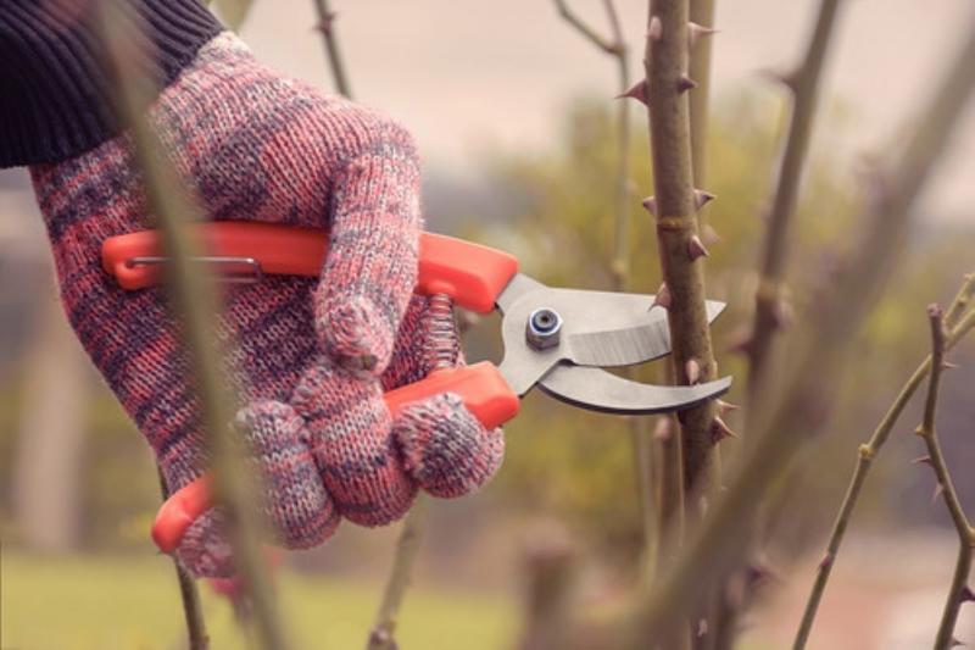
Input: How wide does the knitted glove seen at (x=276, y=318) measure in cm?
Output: 10.6 centimetres
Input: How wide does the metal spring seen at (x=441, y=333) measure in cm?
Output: 0.9 centimetres
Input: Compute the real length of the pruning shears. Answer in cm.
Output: 19.9 centimetres
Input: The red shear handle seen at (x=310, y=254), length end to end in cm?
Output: 12.8 centimetres
